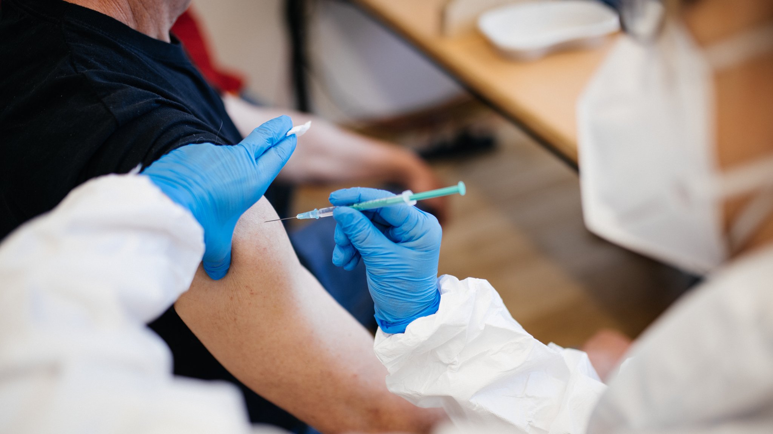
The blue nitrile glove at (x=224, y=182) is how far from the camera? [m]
0.530
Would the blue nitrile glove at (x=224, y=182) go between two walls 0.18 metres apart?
yep
